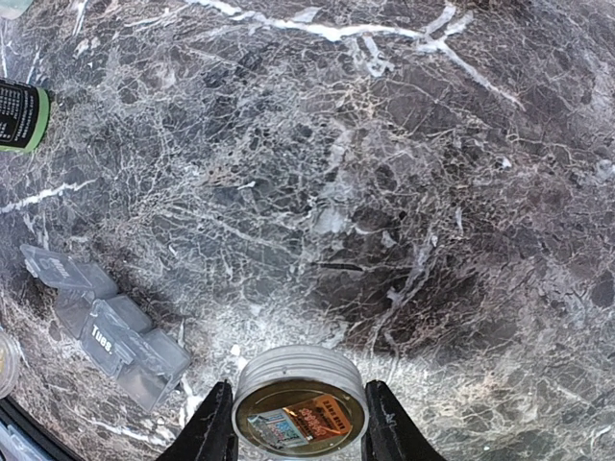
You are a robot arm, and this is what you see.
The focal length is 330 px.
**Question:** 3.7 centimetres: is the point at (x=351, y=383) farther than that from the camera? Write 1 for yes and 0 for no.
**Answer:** 1

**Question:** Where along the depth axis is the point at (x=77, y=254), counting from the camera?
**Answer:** 17.3 centimetres

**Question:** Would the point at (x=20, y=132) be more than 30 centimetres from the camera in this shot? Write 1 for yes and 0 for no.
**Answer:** 0

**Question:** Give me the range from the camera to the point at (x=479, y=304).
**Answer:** 12.1 centimetres

